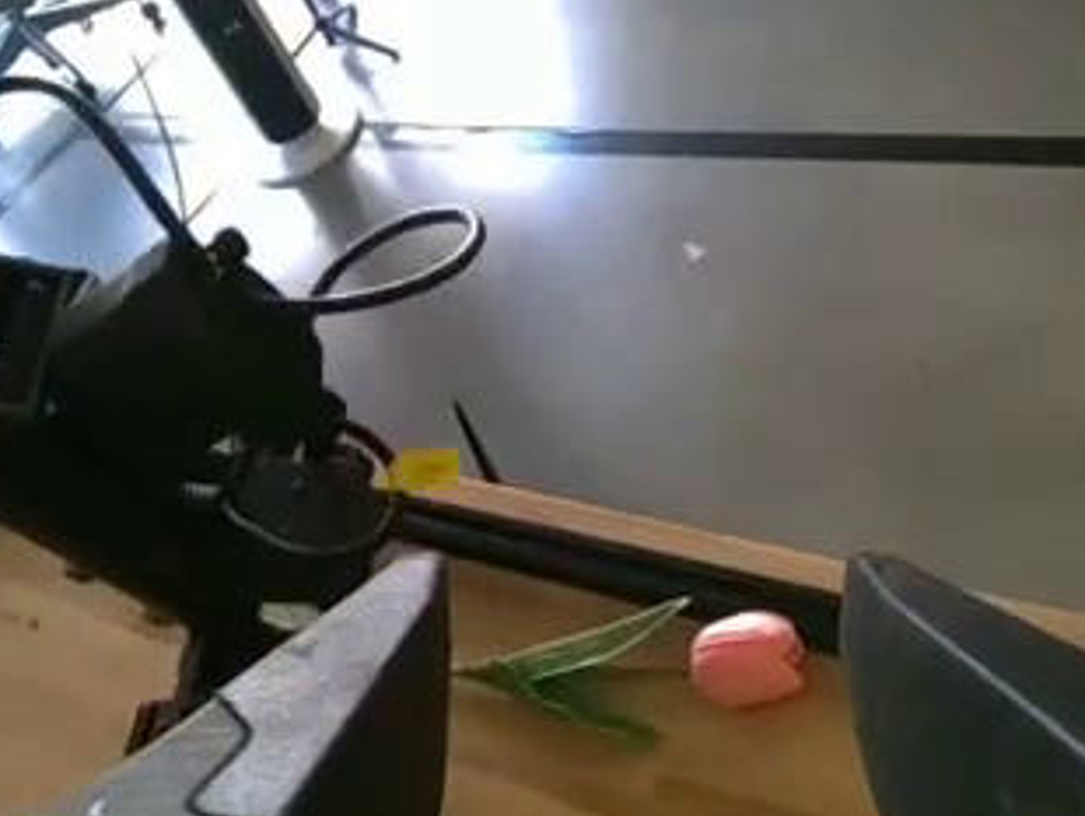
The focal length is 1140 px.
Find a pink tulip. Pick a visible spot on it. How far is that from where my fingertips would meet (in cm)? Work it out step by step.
Where the fingertips would meet: pixel (676, 599), depth ≈ 10.9 cm
Pink tulip: pixel (747, 649), depth ≈ 45.8 cm
Forward = object depth - fingertip depth = 45.8 - 10.9 = 34.9 cm
Right of the fingertips ≈ 6.3 cm
Down from the fingertips ≈ 8.0 cm
Total distance = √(forward² + right² + down²) = √(34.9² + 6.3² + 8.0²) = 36.4 cm
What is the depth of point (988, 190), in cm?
184.6
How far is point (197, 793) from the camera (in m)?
0.061
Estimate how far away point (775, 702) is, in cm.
47.2
